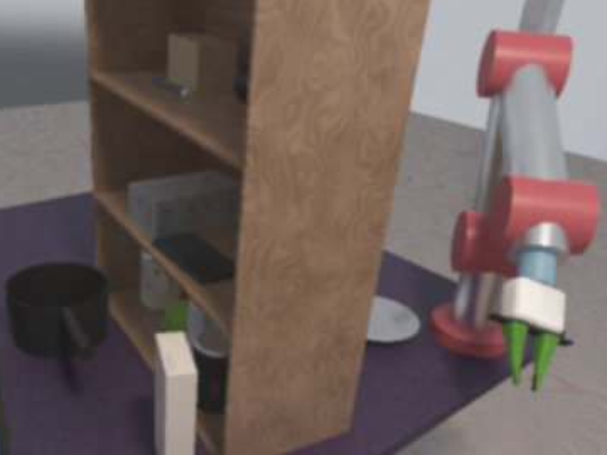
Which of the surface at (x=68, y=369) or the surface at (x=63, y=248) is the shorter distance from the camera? the surface at (x=68, y=369)
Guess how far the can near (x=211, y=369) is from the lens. 0.871 metres
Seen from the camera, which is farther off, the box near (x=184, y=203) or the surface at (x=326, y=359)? the box near (x=184, y=203)
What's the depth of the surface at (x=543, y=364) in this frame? 0.903 metres
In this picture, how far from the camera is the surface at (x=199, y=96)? 0.940 metres
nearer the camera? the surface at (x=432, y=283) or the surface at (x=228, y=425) the surface at (x=228, y=425)
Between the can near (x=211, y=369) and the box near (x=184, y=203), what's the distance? 0.262 metres
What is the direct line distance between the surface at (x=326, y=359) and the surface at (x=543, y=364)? 0.307 metres
